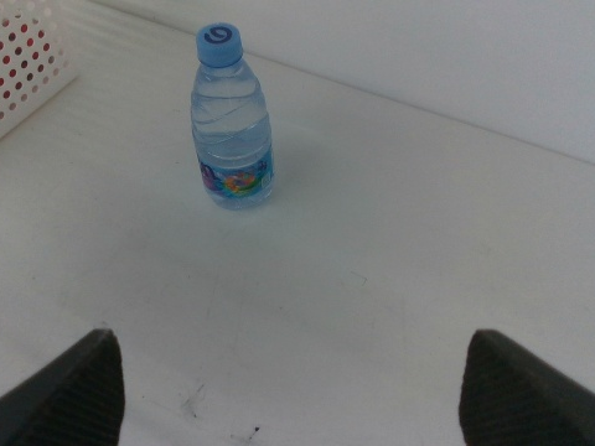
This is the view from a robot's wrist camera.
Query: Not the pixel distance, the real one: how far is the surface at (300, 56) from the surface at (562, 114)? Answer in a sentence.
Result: It's about 10.4 inches.
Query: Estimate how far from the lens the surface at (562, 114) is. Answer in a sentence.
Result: The depth is 20.8 inches.
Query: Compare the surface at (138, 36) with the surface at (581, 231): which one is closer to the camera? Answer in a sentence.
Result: The surface at (581, 231) is closest.
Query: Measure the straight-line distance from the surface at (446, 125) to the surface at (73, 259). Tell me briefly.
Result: Approximately 15.1 inches.
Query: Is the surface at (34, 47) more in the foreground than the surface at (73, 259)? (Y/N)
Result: N.
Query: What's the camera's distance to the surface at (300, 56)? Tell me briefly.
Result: Roughly 24.3 inches from the viewpoint.
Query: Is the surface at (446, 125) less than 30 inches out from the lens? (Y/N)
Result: Y.
